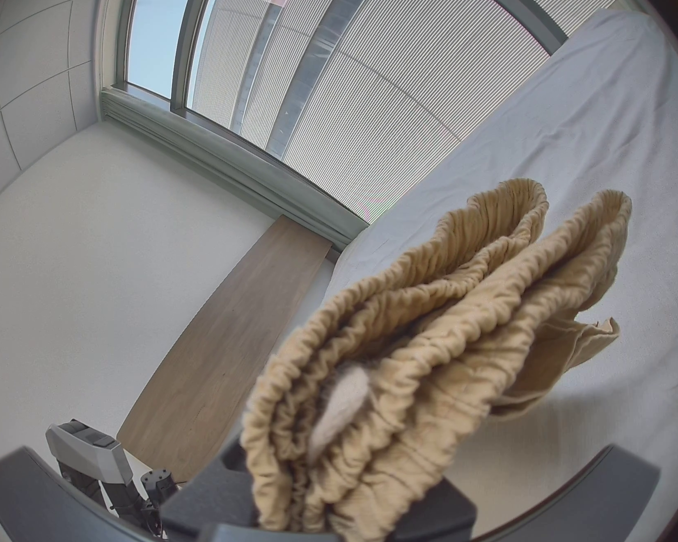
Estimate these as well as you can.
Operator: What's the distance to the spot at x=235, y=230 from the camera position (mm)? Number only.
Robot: 1208
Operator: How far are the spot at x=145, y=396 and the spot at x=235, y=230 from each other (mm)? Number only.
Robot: 1006
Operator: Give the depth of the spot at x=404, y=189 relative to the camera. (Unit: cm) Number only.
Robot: 112.0
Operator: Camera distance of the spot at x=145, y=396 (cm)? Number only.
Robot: 55.5
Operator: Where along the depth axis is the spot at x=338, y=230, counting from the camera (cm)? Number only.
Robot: 130.7
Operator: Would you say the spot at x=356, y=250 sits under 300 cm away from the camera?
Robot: Yes
